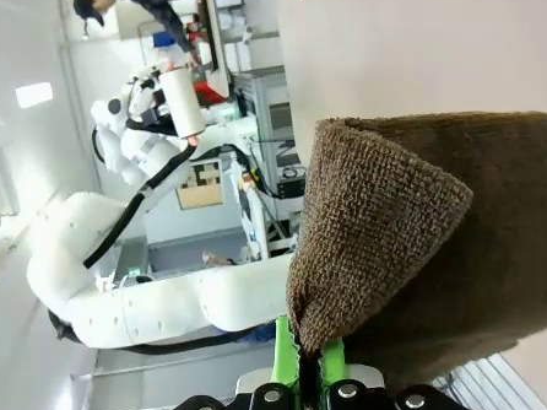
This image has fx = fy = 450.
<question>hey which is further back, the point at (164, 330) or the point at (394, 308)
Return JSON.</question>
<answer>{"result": "point at (164, 330)"}</answer>
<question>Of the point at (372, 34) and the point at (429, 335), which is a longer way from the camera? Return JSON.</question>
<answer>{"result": "point at (372, 34)"}</answer>
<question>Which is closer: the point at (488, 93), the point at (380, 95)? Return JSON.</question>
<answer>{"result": "point at (488, 93)"}</answer>
